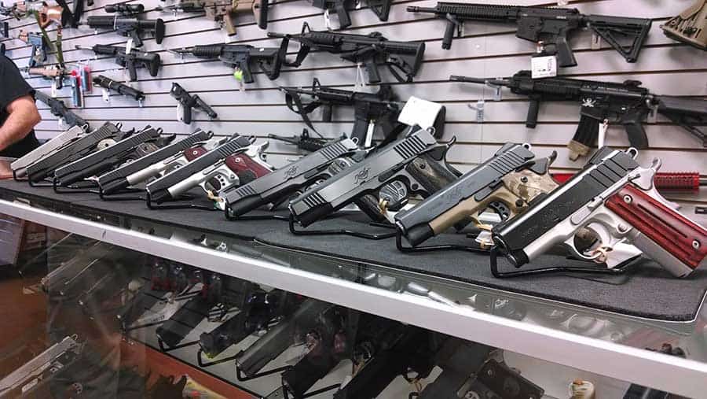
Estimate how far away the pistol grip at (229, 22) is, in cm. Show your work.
Edge pixels: (225, 14), (232, 35)
Physical span ≈ 15.4 cm
Span in the image = sqrt((232 - 225)^2 + (35 - 14)^2) = 22 px
Focal length ≈ 460 px
Distance from the camera = focal length * physical span / span in the image = 460 * 15.4 / 22 = 322.0 cm
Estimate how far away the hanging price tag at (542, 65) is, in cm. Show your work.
Edge pixels: (530, 67), (557, 67)
Physical span ≈ 11.6 cm
Span in the image = 557 - 530 = 27 px
Distance from the camera = focal length * physical span / span in the image = 460 * 11.6 / 27 = 197.6 cm
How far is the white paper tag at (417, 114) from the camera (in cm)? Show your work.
Edge pixels: (401, 108), (436, 118)
Physical span ≈ 18.1 cm
Span in the image = sqrt((436 - 401)^2 + (118 - 108)^2) = 36 px
Distance from the camera = focal length * physical span / span in the image = 460 * 18.1 / 36 = 231.3 cm
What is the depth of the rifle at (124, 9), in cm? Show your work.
Edge pixels: (104, 7), (144, 9)
Physical span ≈ 32.3 cm
Span in the image = sqrt((144 - 104)^2 + (9 - 7)^2) = 40 px
Distance from the camera = focal length * physical span / span in the image = 460 * 32.3 / 40 = 371.4 cm
